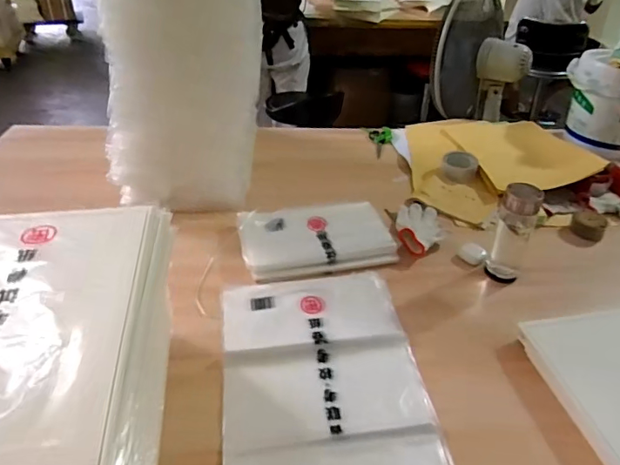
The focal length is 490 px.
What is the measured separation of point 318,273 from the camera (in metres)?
0.925

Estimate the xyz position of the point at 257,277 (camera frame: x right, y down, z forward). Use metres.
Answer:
(-0.097, 0.082, 0.916)

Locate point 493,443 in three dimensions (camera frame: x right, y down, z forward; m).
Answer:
(0.244, 0.280, 0.658)

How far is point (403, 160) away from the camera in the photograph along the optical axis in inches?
50.77

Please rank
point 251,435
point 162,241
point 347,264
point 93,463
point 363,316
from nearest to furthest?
point 93,463, point 162,241, point 251,435, point 363,316, point 347,264

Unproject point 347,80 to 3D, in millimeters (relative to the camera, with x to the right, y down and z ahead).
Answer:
(215, -881, 2794)

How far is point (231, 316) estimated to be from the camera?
0.842 meters

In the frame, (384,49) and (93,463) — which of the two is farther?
(384,49)

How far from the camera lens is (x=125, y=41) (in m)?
0.855

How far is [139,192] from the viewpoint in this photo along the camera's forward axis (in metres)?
1.062

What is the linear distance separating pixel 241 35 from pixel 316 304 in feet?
1.647

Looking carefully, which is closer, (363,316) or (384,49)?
(363,316)

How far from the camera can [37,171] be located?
134.8 centimetres

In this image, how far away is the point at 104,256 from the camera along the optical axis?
1.789 feet

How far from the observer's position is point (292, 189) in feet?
4.011

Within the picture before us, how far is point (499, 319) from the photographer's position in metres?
0.871

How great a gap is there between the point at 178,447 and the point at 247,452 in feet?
0.288

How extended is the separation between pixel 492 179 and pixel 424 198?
18.6cm

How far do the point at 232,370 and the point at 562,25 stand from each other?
2247 millimetres

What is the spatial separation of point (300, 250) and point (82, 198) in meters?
0.800

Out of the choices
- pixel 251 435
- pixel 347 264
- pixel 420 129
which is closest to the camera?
pixel 251 435

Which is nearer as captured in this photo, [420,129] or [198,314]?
[198,314]

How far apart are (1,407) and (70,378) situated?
1.96 inches
